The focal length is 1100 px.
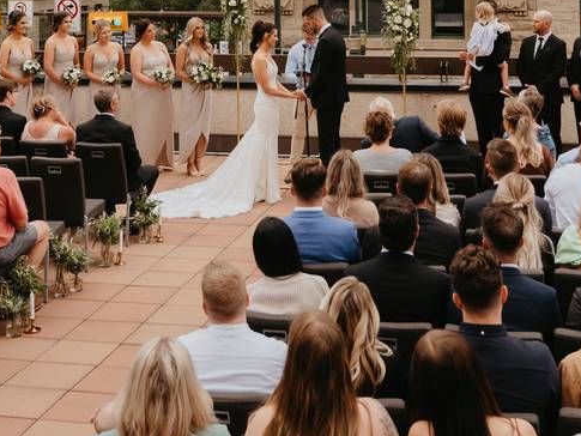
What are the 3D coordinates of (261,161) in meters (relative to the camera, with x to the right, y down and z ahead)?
(-0.36, -0.71, 13.59)

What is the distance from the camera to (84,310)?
9178mm

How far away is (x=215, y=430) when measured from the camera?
401 centimetres

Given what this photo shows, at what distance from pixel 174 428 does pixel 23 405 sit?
136 inches

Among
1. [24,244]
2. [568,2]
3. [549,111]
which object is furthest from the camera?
[568,2]

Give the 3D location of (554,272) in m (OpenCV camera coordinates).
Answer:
(1.69, 0.35, 7.05)

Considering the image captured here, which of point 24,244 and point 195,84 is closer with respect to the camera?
point 24,244

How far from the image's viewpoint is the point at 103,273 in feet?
34.1

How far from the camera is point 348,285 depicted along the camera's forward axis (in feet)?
15.4

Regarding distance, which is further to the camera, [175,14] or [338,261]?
[175,14]

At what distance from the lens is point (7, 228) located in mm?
8607

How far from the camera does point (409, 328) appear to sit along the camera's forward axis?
5.27 meters

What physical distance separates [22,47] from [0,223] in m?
7.10

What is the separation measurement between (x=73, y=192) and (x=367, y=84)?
831cm

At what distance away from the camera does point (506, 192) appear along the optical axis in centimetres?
723

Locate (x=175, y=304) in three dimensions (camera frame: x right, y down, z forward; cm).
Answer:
(-97, 73, 929)

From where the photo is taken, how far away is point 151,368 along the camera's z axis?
3.84m

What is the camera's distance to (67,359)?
7.94m

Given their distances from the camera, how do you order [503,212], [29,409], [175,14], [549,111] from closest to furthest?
[503,212] < [29,409] < [549,111] < [175,14]

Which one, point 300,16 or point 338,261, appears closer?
point 338,261

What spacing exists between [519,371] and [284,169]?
10865 mm

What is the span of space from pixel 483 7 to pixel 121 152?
5.56 meters

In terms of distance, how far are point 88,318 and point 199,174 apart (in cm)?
646
